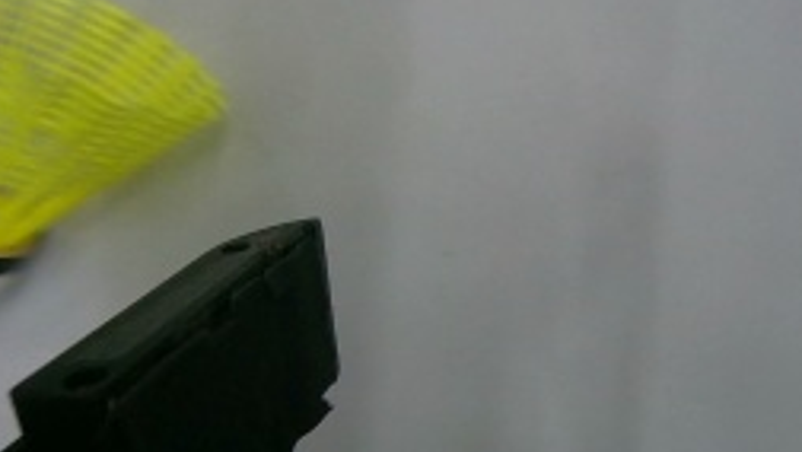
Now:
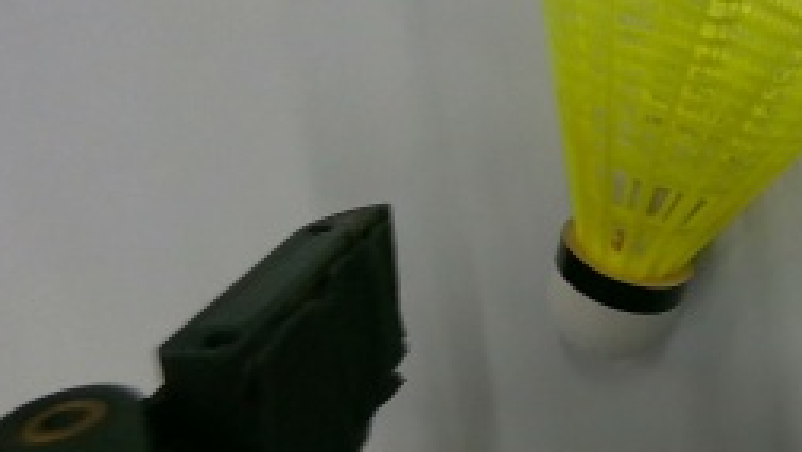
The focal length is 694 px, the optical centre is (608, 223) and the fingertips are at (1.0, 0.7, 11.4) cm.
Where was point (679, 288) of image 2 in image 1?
[12, 259]
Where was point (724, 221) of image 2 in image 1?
[58, 214]
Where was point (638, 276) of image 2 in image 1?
out of view
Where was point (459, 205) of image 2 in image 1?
out of view
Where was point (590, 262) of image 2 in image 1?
out of view
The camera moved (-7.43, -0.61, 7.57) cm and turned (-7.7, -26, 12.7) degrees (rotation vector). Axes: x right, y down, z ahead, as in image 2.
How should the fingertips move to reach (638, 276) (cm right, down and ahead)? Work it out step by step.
Same point in image 1: out of view, so can't triangulate
Depth by eye ≈ 12.7 cm
Right of the camera = (x - centre x) * depth / focal length = (638 - 608) * 12.7 / 694 = 0.5 cm
Down from the camera = (y - centre y) * depth / focal length = (276 - 223) * 12.7 / 694 = 1.0 cm
Offset = (right, down, depth) - fingertips = (0.5, 1.0, 12.7) - (1.0, 0.7, 11.4) = (-0.5, 0.3, 1.3) cm
If I closed now, would that point be between the fingertips? maybe
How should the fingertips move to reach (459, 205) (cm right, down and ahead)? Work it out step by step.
Same point in image 1: out of view, so can't triangulate
Depth by eye ≈ 16.3 cm
Right of the camera = (x - centre x) * depth / focal length = (459 - 608) * 16.3 / 694 = -3.5 cm
Down from the camera = (y - centre y) * depth / focal length = (205 - 223) * 16.3 / 694 = -0.4 cm
Offset = (right, down, depth) - fingertips = (-3.5, -0.4, 16.3) - (1.0, 0.7, 11.4) = (-4.5, -1.1, 4.9) cm
If I closed now, would that point be between the fingertips? no
